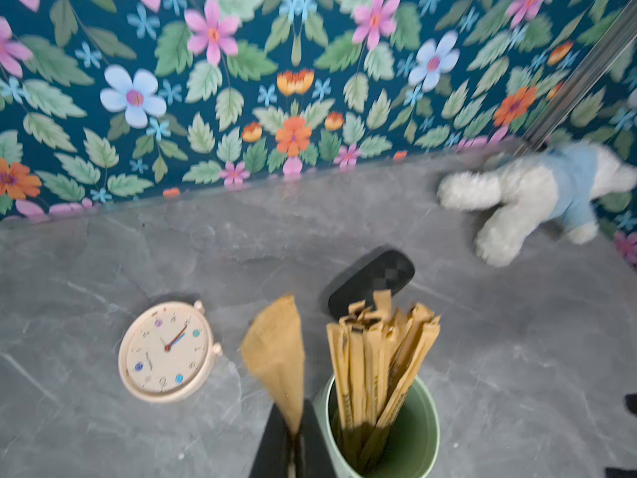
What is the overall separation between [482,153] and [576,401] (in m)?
0.491

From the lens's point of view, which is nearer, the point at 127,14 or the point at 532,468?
the point at 127,14

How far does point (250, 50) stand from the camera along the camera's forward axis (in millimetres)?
438

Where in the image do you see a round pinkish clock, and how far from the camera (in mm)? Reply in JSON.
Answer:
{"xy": [167, 351], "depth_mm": 397}

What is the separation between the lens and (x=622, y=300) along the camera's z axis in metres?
0.556

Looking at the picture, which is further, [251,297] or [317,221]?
[317,221]

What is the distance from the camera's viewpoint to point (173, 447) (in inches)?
14.33

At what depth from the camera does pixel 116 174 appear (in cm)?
51.9

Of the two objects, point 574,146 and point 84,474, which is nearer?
point 84,474

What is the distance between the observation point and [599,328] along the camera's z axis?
522mm

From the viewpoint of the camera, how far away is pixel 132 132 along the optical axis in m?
0.472

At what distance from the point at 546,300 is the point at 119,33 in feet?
2.466

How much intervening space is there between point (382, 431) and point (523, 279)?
15.50 inches

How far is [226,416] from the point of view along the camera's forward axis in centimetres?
39.0

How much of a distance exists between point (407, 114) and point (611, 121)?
1.328ft

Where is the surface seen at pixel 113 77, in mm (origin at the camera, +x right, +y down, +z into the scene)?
(-289, -213, 404)

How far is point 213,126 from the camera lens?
0.508 metres

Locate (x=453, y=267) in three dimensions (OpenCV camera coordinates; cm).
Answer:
(24.0, 4.8, 55.4)
